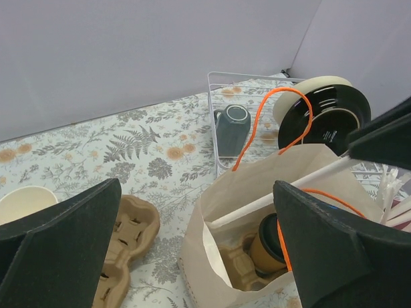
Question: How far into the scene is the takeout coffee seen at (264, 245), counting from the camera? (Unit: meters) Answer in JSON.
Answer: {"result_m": 0.431}

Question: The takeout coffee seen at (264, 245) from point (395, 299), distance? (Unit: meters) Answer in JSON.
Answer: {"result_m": 0.390}

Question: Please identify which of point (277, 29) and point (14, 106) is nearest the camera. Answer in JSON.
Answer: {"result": "point (14, 106)"}

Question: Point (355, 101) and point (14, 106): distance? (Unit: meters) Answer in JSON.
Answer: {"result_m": 0.760}

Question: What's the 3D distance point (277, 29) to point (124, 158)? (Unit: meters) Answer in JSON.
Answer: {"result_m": 0.591}

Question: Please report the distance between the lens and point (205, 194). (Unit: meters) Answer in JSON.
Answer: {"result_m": 0.310}

